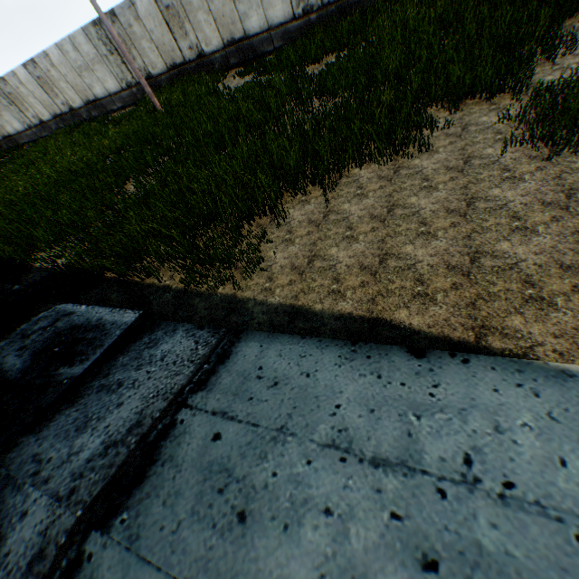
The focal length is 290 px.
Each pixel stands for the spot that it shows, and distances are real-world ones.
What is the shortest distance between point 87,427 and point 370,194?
4831mm

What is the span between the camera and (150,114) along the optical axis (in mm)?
13062

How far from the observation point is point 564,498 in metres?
1.72

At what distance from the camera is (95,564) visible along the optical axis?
2031 mm

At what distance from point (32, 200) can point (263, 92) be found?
29.4 feet

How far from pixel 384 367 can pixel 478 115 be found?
4.98 metres

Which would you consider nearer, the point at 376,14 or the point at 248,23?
the point at 376,14

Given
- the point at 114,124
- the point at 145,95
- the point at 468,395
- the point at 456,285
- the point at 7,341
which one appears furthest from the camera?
the point at 145,95

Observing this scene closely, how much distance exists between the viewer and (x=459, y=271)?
3.27 meters

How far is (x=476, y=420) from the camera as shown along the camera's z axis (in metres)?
2.20

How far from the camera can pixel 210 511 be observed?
82.7 inches

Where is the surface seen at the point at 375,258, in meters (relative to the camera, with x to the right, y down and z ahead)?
(1.14, -0.41, 3.81)

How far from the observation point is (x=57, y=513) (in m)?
2.36

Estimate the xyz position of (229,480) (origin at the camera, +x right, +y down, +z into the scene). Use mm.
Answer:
(-467, 1486, 2248)

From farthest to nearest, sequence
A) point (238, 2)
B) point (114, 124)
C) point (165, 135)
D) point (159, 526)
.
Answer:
point (114, 124) > point (238, 2) > point (165, 135) > point (159, 526)

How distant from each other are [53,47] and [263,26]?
41.3ft

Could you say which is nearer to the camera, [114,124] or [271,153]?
[271,153]

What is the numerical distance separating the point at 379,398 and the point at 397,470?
59 cm

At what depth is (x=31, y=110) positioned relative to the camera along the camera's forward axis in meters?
20.1

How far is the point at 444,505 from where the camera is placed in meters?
1.82

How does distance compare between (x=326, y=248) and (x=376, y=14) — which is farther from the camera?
(x=376, y=14)

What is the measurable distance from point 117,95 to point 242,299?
20011mm

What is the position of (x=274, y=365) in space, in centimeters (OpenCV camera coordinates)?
(-16, 83, 314)
